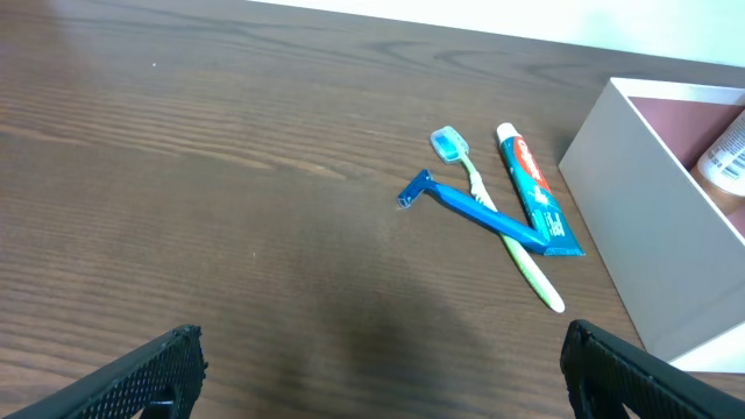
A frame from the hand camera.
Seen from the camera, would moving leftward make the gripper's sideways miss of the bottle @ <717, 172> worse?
yes
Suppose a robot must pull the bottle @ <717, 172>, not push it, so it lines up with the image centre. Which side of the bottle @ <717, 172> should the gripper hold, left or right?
left
